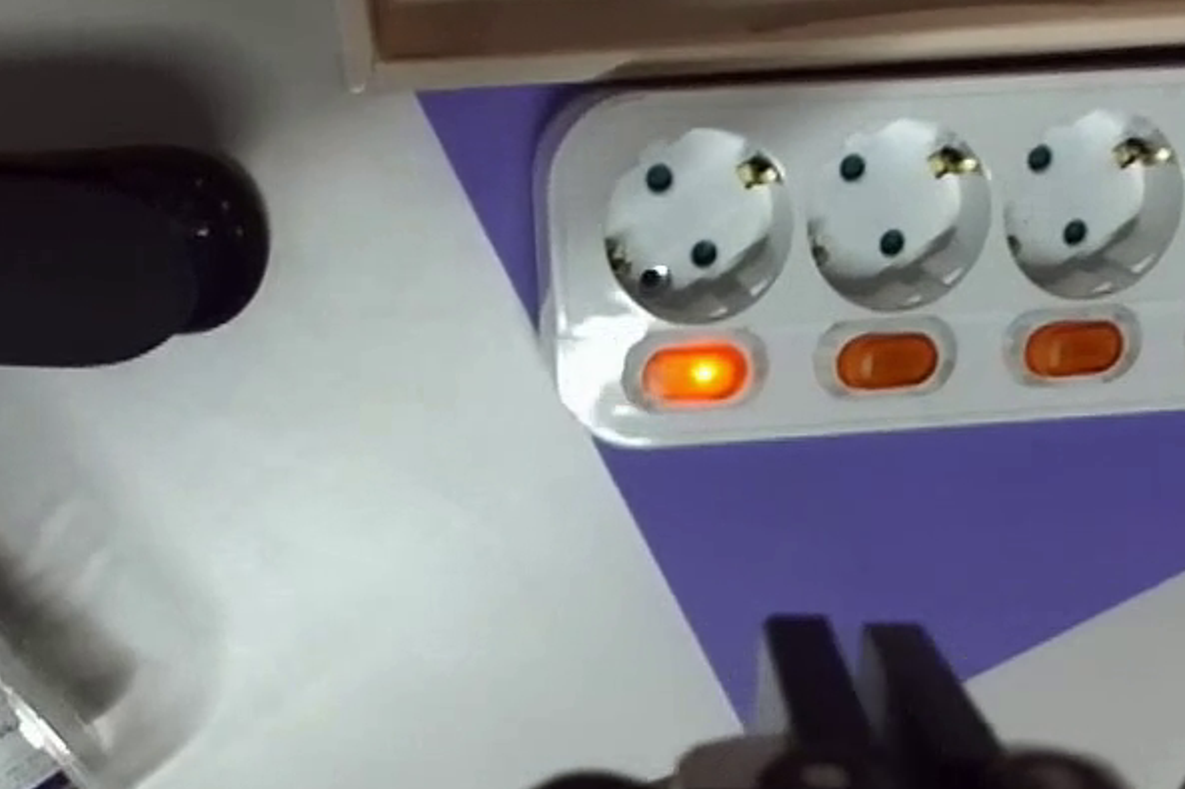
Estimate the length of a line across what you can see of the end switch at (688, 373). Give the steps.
Real size ≈ 2.3 cm
Opposite edges: (640, 373), (750, 373)
Size in the image = 750 - 640 = 110 px
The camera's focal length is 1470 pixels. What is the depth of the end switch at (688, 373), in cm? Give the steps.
Depth = focal length × real size / size in the image = 1470 × 2.3 / 110 = 30.7 cm
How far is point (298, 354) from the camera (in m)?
0.34
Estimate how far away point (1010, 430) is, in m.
0.36
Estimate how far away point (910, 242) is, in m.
0.32
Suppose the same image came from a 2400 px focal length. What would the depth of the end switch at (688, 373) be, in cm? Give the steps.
Depth = focal length × real size / size in the image = 2400 × 2.3 / 110 = 50.2 cm
